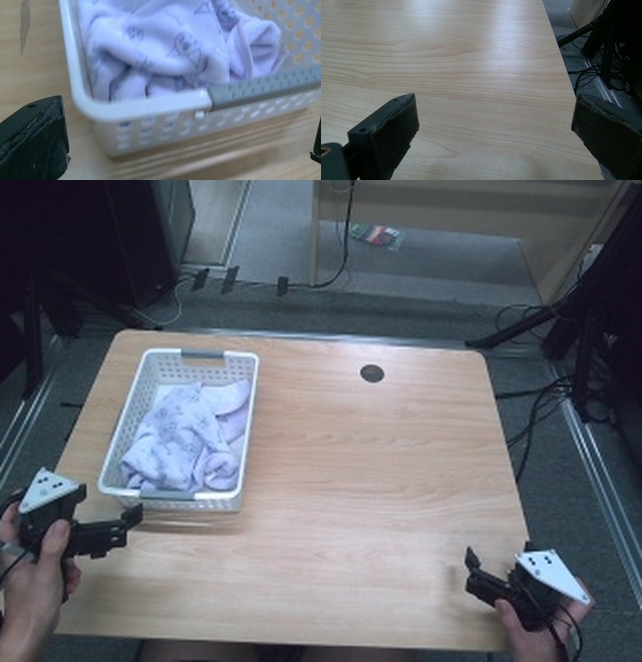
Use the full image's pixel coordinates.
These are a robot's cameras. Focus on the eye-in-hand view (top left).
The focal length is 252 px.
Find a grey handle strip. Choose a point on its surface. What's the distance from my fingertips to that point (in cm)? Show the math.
Where the fingertips would meet: pixel (186, 117), depth ≈ 11.4 cm
Grey handle strip: pixel (269, 85), depth ≈ 13.2 cm
Ahead = object depth - fingertip depth = 13.2 - 11.4 = 1.8 cm
Right of the fingertips ≈ 4.6 cm
Down from the fingertips ≈ -1.5 cm
Distance = √(ahead² + right² + down²) = √(1.8² + 4.6² + (-1.5)²) = 5.2 cm
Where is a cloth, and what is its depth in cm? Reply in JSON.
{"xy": [175, 31], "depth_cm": 18.5}
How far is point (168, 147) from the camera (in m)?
0.197
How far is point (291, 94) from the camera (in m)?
0.141
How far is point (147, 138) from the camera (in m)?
0.175
